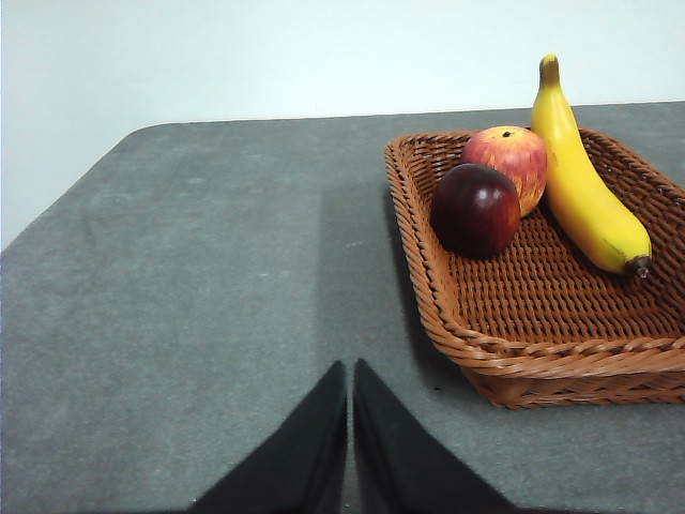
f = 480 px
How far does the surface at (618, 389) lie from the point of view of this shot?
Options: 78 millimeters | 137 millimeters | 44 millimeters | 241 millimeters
241 millimeters

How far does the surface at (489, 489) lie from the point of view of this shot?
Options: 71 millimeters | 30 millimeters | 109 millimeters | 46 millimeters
71 millimeters

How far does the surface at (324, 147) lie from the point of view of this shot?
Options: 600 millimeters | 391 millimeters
600 millimeters

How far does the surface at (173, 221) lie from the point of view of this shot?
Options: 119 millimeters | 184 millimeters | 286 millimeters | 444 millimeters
444 millimeters

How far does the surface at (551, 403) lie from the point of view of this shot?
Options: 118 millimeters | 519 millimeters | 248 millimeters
248 millimeters

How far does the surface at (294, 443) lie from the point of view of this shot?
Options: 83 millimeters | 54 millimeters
83 millimeters

